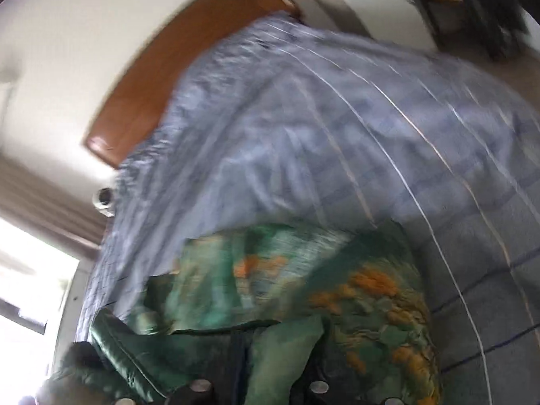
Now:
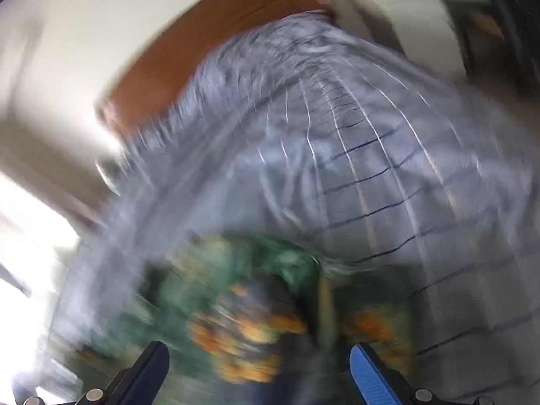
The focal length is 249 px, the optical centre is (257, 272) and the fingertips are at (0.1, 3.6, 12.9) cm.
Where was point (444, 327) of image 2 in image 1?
[459, 276]
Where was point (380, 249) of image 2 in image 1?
[374, 211]
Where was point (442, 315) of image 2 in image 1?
[453, 263]
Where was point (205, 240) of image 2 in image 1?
[197, 240]
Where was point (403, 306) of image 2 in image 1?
[409, 259]
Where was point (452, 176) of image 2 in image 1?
[434, 130]
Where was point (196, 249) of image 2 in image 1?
[189, 250]
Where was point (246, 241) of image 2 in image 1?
[238, 231]
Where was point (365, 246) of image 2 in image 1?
[358, 212]
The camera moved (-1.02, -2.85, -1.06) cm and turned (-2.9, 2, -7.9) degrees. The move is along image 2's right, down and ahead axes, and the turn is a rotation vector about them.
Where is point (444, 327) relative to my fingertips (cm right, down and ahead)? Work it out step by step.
Match in image 1: (459, 276)
Lens distortion: too large to triangulate
Depth: about 14.9 cm
Right of the camera: about 14.5 cm
Down from the camera: about 4.3 cm
Offset = (right, down, depth) - fingertips = (14.5, 4.3, 14.9) - (0.1, 3.6, 12.9) = (14.4, 0.7, 2.0) cm
If I closed now, would that point be between the fingertips? no
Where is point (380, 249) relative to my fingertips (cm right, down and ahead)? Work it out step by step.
Match in image 1: (374, 211)
Lens distortion: large, but it mostly cancels out here
Corrected for the turn = (374, 211) rotated by (2.9, -2, 7.9) degrees = (373, 215)
Disparity in y = 215 - 249 = -34 px
Pixels from centre = 215 - 272 = -57 px
Depth = (focal length * move down - pixels from centre * move ahead) / disparity = (249 * (-2.85) - (-57) * (-1.06)) / (-34) = (-709.65 - 60.42) / (-34) = -770.07 / (-34) = 22.6 cm
Right of the camera: about 12.3 cm
Down from the camera: about -2.3 cm
Offset = (right, down, depth) - fingertips = (12.3, -2.3, 22.6) - (0.1, 3.6, 12.9) = (12.2, -5.9, 9.7) cm
If I closed now, would that point be between the fingertips? no
